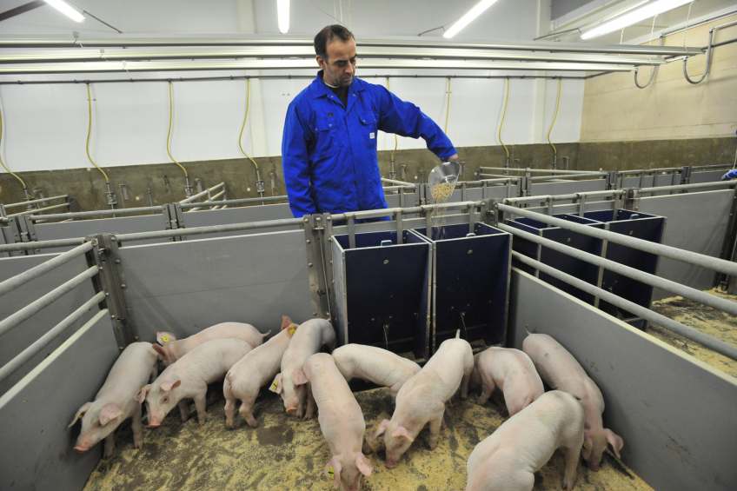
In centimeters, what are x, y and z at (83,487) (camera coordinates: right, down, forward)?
(-111, 94, 134)

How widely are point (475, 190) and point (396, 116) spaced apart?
2036 mm

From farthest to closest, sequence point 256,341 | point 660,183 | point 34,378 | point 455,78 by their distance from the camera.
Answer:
1. point 455,78
2. point 660,183
3. point 256,341
4. point 34,378

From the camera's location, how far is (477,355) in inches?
67.8

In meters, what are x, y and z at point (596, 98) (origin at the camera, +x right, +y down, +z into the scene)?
(4.12, -2.65, 6.22)

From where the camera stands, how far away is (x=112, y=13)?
478cm

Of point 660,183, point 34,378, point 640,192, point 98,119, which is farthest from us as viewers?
point 98,119

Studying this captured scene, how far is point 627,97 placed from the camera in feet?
18.4

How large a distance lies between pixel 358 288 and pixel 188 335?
1.04m

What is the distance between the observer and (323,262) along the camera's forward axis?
202cm

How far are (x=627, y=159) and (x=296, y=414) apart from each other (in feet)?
20.9

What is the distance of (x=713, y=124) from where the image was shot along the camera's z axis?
450cm

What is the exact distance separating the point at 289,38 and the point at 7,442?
3152 mm

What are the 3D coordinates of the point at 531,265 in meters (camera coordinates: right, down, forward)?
(0.85, 0.10, 1.79)

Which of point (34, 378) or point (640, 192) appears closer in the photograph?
point (34, 378)

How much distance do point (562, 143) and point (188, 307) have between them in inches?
276

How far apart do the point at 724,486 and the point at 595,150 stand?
6465mm

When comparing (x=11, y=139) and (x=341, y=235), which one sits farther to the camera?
(x=11, y=139)

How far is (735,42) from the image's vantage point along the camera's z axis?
164 inches

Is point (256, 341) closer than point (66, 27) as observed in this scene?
Yes

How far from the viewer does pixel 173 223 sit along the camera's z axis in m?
2.86

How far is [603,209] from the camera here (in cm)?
263

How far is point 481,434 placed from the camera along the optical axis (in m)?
1.50
